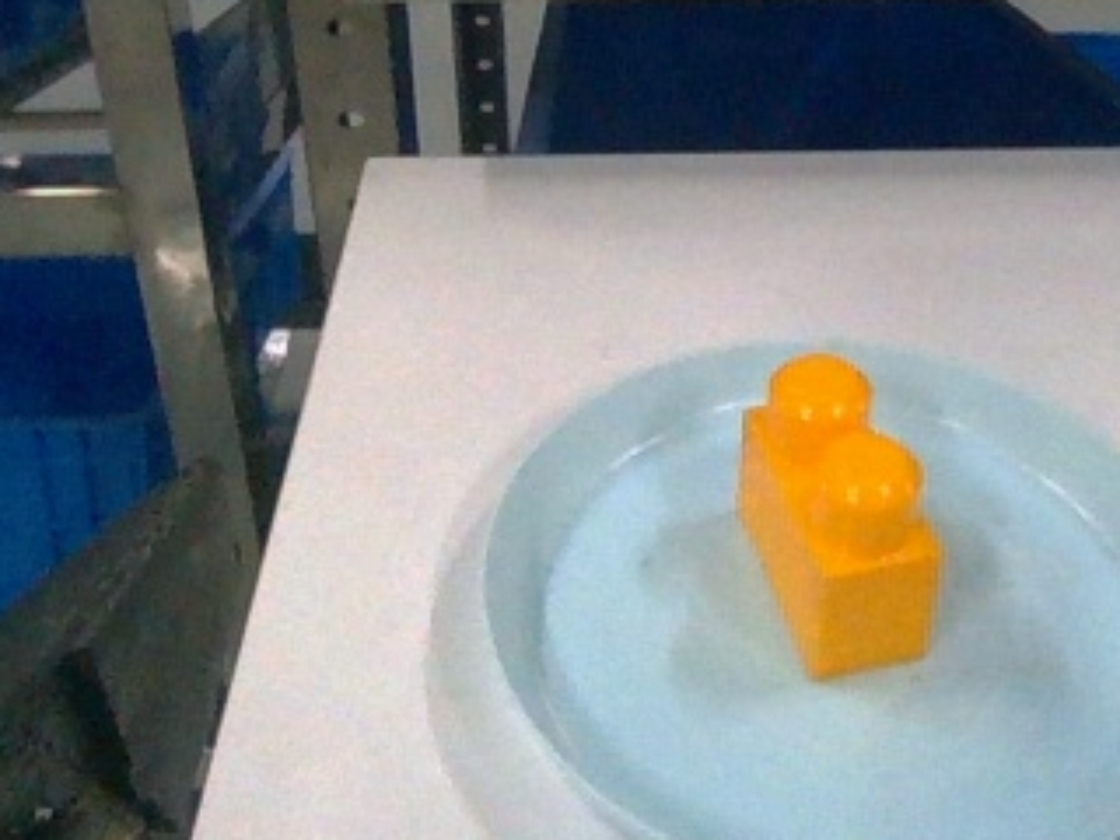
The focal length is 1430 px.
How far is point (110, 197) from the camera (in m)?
0.697
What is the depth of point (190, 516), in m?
0.093
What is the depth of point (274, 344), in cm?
87.9
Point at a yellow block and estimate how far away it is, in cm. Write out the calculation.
Position in the image: (834, 519)
Edges: (798, 358), (876, 670)
Apparent size = √((876 - 798)² + (670 - 358)²) = 322 px
Physical size ≈ 7.8 cm
Depth = focal length · physical size / apparent size = 1430 · 7.8 / 322 = 34.6 cm
